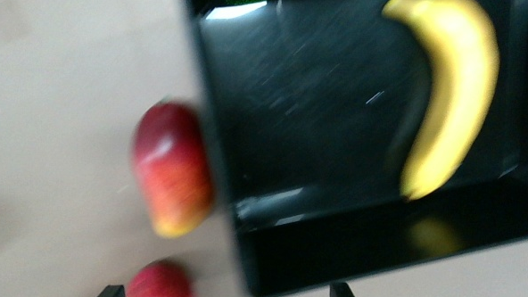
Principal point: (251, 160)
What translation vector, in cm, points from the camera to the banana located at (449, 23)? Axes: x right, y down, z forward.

(17.0, -11.8, 29.3)

